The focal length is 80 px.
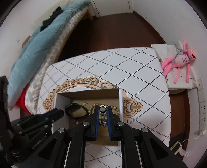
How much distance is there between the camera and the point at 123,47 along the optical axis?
0.86 metres

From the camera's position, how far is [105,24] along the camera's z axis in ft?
3.85

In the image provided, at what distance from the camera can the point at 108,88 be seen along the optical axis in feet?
0.81

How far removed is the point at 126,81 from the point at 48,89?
1.142ft

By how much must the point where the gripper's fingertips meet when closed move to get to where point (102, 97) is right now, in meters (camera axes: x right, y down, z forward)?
(-0.001, -0.008, 0.101)

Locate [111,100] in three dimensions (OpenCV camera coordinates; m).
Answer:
(0.025, 0.037, 0.227)

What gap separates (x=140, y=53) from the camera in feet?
0.84

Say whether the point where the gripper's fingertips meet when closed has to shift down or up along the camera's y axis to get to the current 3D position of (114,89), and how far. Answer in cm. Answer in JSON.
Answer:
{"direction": "up", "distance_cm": 3.2}

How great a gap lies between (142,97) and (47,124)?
9.20 inches

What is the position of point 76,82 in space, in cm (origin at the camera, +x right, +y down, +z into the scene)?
(-10.0, -1.9, 28.6)

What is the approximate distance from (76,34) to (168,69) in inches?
64.81

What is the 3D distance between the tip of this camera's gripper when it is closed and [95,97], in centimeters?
10.3

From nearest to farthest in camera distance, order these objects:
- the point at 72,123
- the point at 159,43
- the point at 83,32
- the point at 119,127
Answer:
the point at 119,127 → the point at 72,123 → the point at 159,43 → the point at 83,32

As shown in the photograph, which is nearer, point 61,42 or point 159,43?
point 61,42

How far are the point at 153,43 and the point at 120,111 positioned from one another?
3.591 feet

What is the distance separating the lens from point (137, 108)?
0.20m

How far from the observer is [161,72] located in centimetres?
21.2

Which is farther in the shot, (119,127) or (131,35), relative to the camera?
(131,35)

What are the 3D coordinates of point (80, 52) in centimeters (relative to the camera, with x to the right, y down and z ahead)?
(-31.5, -50.5, 102.2)

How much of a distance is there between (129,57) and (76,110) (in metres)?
0.26

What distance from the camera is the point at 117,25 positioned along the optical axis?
1.08 metres

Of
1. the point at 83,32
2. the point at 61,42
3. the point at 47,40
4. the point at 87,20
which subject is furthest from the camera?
the point at 87,20

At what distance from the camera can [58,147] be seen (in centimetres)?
4.1

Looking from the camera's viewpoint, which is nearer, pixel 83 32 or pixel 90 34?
pixel 90 34

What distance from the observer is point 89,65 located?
0.976 ft

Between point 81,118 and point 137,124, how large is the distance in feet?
0.55

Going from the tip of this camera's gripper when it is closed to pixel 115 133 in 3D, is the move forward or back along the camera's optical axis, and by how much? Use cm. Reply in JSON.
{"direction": "back", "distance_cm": 6.2}
